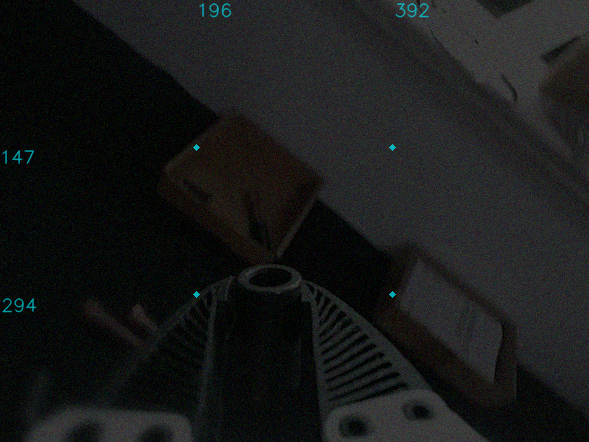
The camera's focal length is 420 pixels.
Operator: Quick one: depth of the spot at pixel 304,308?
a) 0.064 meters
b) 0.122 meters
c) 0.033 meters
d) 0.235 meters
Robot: b)
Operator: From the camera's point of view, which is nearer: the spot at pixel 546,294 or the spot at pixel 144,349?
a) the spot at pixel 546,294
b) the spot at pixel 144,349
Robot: b)
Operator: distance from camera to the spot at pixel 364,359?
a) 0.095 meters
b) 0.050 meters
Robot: a)
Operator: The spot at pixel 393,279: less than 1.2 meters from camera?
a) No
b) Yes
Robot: b)
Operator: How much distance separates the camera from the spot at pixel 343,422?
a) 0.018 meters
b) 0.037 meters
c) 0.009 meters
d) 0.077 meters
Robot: d)
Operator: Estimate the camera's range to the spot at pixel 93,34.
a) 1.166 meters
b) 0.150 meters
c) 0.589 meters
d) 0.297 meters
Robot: c)
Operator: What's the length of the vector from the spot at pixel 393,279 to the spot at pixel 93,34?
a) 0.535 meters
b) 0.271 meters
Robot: a)
